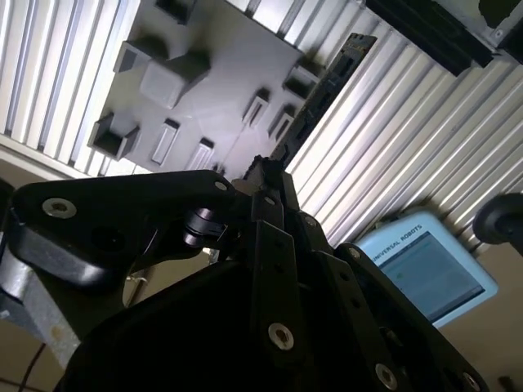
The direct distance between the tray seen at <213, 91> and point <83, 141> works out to 18.3 centimetres.
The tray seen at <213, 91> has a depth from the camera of 36.9 centimetres.
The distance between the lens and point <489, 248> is 47.5 centimetres.
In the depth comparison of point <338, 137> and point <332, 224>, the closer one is point <338, 137>.
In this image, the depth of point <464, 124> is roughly 38.7 centimetres.
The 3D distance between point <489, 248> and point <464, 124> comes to 20.9 centimetres.
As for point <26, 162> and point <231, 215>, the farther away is point <26, 162>.
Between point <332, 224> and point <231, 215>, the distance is 37.0 centimetres.
